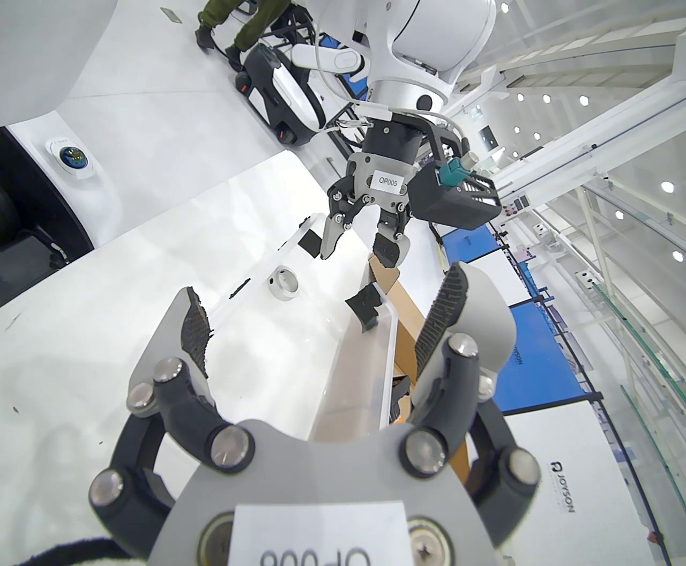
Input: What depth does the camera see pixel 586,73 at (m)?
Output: 3.614 meters from the camera.
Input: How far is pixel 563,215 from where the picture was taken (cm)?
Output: About 520.0 centimeters.
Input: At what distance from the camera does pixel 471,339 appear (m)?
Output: I'd say 0.080 meters.
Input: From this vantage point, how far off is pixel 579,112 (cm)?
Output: The camera is 403.7 centimeters from pixel 579,112.
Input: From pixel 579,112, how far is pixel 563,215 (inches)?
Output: About 81.1 inches apart.
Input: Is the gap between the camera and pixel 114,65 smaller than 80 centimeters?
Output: nope
